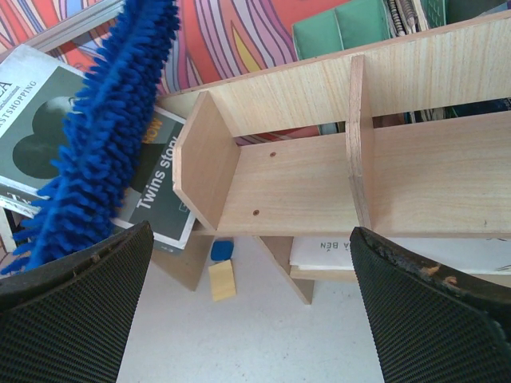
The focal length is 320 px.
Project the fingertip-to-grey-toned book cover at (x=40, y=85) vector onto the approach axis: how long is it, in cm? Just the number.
25.0
